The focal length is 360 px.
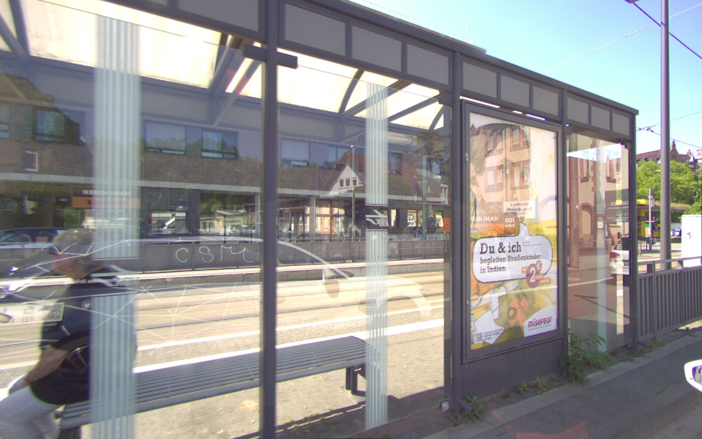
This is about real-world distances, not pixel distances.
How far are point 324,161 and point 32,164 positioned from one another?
23.9 meters

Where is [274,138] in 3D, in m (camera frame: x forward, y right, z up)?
(2.01, -0.44, 0.45)

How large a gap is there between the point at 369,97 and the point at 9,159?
1.77 meters

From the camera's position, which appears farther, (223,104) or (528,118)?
(223,104)

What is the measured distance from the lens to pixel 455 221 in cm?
260

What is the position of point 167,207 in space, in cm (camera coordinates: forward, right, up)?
(2039, -1055, 82)

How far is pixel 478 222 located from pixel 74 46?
2550 millimetres

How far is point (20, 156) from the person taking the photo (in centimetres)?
138

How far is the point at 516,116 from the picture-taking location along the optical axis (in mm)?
2946

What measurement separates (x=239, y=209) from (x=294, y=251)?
39.0 ft

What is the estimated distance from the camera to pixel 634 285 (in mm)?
4110

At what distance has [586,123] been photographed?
11.8 ft

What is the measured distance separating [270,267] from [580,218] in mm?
8896

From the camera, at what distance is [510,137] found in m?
2.99

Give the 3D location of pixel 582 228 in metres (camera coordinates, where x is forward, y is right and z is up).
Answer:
(3.64, 2.32, -0.06)

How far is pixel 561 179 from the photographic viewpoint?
3395mm

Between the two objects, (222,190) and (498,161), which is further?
(222,190)

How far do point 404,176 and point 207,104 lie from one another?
25609 millimetres

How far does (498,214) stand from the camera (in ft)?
9.50

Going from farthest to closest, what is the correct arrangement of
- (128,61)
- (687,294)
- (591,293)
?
1. (687,294)
2. (591,293)
3. (128,61)

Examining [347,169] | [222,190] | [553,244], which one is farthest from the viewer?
[347,169]

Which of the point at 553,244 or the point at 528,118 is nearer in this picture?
the point at 528,118

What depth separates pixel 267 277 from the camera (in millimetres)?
10905
